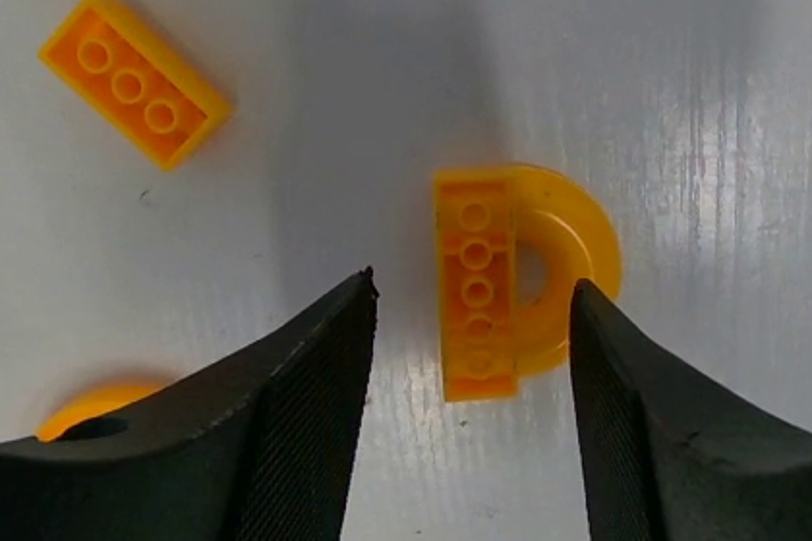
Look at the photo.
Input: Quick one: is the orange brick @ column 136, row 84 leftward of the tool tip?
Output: Yes.
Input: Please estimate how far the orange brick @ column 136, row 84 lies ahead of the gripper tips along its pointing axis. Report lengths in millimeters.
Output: 27 millimeters.
